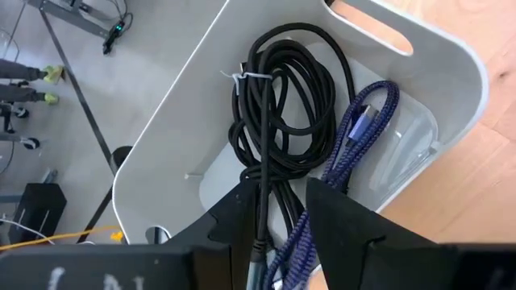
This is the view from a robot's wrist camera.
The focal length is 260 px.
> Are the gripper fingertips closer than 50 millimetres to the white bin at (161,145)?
no
